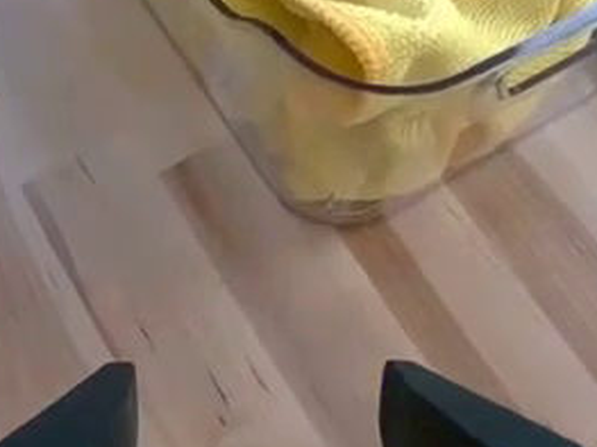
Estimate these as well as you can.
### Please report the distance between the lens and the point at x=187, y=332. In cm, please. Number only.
25.1

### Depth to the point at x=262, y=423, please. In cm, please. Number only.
24.1

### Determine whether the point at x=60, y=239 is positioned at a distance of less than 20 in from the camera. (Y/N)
Y

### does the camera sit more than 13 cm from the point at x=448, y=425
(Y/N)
N

